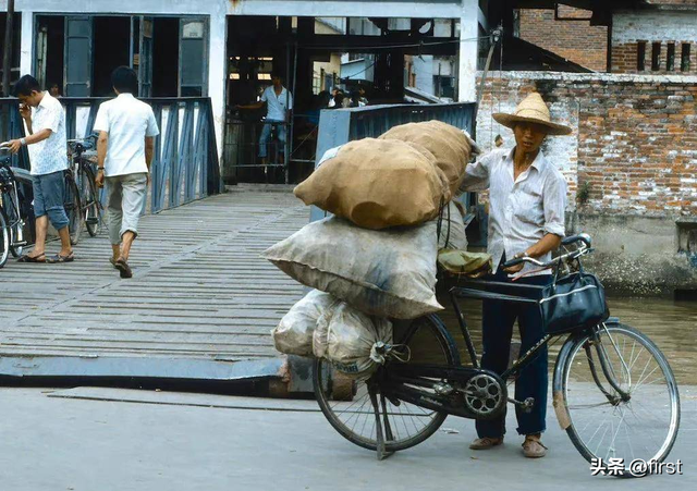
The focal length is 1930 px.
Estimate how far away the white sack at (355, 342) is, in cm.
843.4
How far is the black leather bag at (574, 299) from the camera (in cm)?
825.0
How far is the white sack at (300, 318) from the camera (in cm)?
858.9
